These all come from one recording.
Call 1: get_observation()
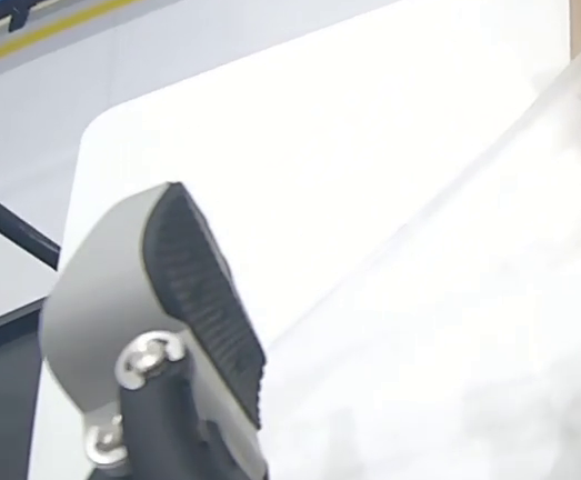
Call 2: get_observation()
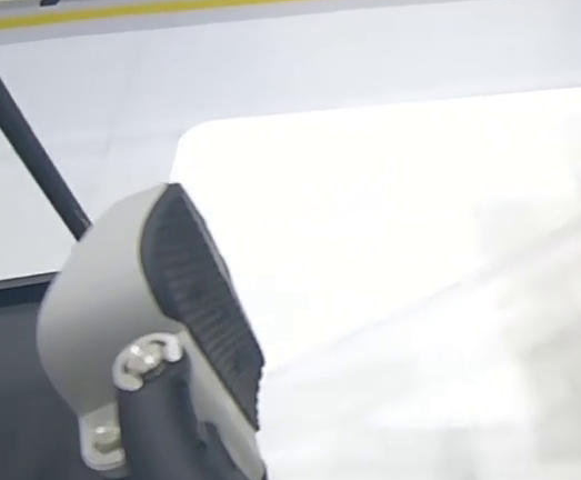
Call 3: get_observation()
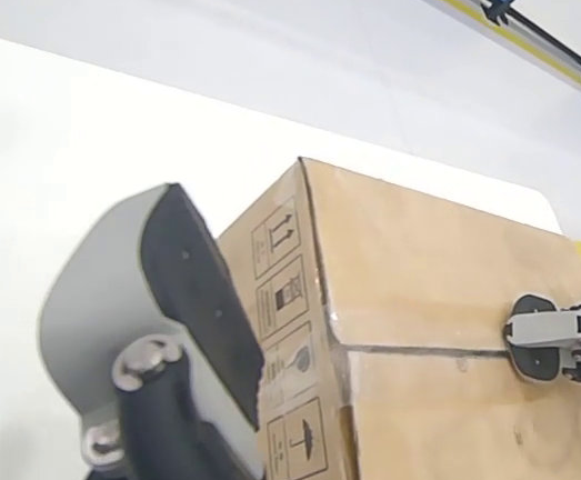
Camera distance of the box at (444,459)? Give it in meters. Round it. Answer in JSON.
{"result_m": 0.27}
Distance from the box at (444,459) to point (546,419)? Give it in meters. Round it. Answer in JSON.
{"result_m": 0.10}
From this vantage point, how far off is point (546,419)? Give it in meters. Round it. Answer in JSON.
{"result_m": 0.32}
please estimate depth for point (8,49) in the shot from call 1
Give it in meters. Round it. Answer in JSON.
{"result_m": 2.36}
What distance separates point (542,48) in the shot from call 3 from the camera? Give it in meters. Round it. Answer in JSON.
{"result_m": 3.49}
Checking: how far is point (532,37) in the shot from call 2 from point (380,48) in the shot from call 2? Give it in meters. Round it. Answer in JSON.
{"result_m": 0.60}
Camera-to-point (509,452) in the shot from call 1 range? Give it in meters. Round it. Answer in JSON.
{"result_m": 0.24}
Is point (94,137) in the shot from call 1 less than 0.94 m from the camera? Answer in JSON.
{"result": true}
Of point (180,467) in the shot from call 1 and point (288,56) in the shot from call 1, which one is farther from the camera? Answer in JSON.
{"result": "point (288,56) in the shot from call 1"}
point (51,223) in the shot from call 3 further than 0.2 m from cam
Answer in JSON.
{"result": true}
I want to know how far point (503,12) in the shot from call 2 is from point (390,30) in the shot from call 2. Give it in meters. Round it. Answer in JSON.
{"result_m": 0.50}
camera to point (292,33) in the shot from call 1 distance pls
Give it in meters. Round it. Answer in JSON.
{"result_m": 1.73}
